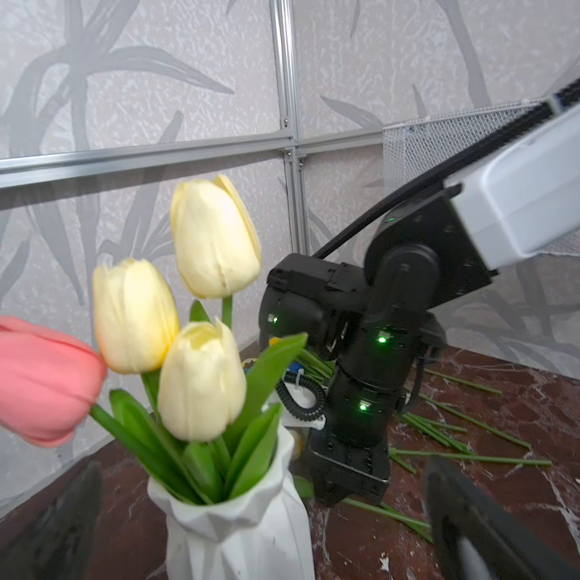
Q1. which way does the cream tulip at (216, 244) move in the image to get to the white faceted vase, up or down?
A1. down

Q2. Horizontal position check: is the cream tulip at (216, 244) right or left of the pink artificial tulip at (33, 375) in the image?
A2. right

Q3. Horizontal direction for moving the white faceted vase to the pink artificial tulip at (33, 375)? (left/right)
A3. left

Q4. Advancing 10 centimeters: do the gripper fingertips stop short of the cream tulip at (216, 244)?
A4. no

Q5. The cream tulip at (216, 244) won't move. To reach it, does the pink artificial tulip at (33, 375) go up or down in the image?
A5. up

